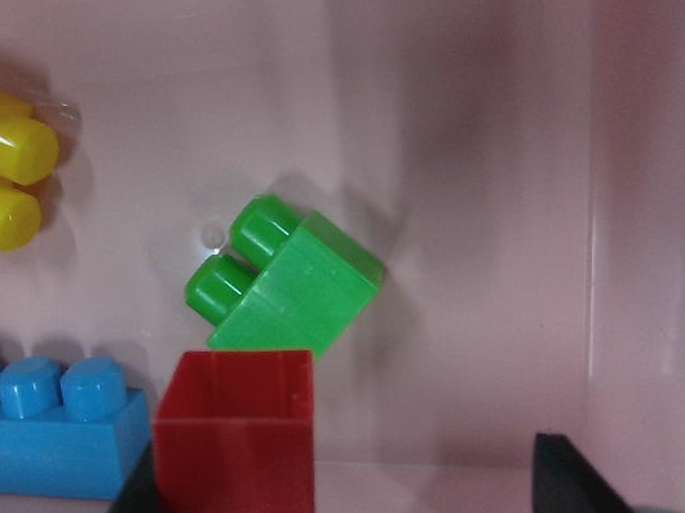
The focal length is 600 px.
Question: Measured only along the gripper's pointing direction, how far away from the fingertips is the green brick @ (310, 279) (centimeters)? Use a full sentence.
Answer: In the pointing direction, the distance still to close between the jaws and the green brick @ (310, 279) is 6.5 cm.

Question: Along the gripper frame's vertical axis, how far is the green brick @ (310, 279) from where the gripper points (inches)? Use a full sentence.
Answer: The up/down offset of the green brick @ (310, 279) from the tool axis, in the gripper's frame, is 1.3 in up.

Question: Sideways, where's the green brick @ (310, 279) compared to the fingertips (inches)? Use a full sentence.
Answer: Taken left-right from the claw, the green brick @ (310, 279) is located 0.4 in to the left.

